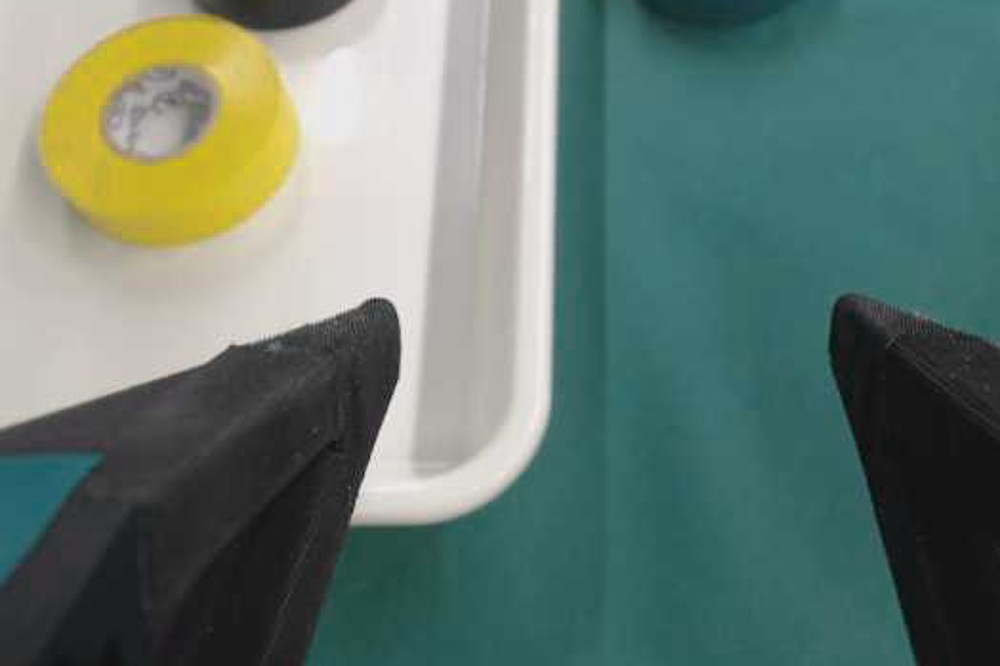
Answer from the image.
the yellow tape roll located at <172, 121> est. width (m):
0.07
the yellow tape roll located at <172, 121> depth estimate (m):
0.38
